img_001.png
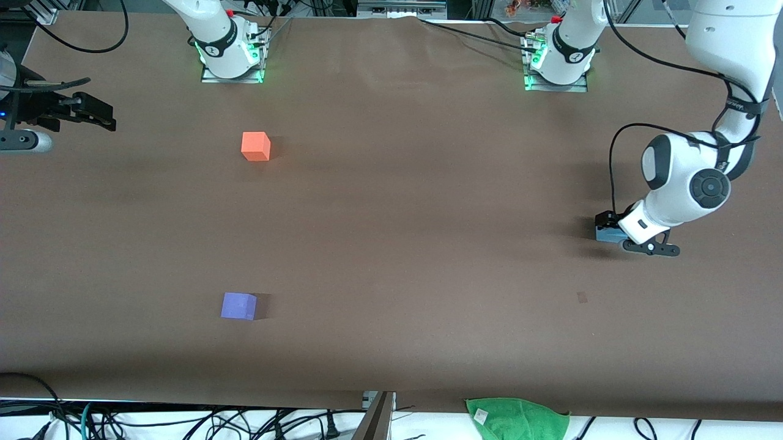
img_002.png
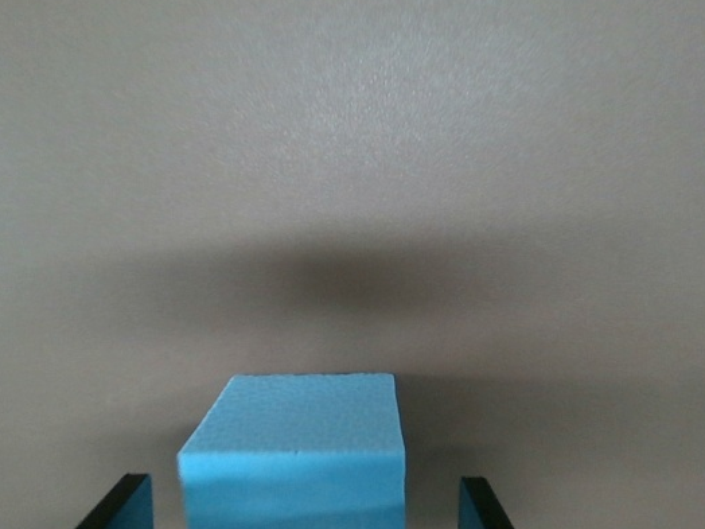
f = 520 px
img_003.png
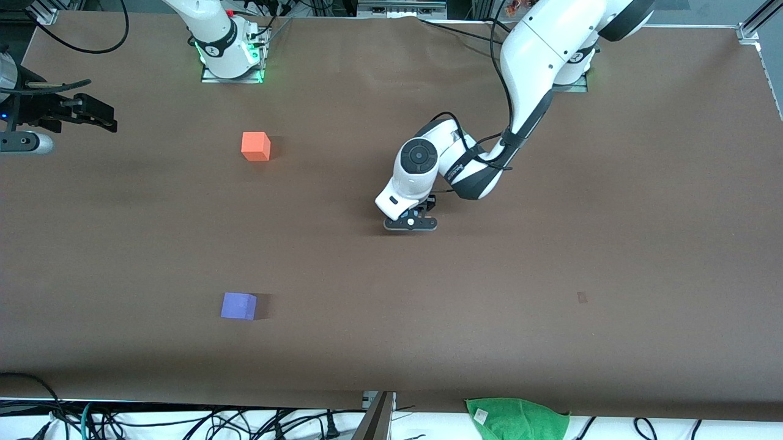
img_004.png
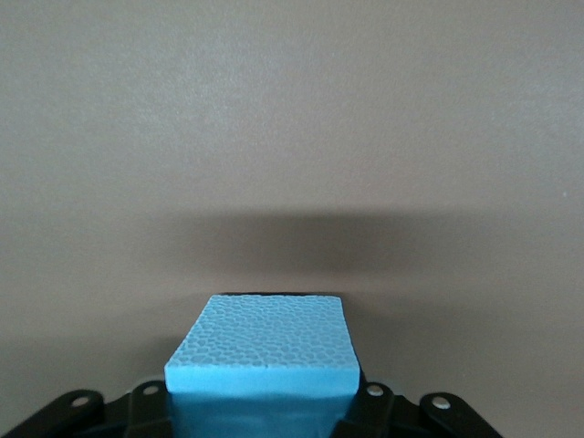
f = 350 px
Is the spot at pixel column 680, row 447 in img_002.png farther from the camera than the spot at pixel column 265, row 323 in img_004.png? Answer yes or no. yes
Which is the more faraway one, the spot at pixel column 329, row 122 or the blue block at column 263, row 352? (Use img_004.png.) the spot at pixel column 329, row 122
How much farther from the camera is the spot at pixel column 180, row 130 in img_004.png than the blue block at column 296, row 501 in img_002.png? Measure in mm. 30 millimetres
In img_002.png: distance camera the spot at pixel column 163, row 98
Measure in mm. 161 millimetres
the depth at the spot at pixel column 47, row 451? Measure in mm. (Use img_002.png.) 182 millimetres
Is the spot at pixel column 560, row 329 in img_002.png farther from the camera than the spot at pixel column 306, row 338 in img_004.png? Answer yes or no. yes
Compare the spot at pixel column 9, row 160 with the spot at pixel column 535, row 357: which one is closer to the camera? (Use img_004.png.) the spot at pixel column 9, row 160
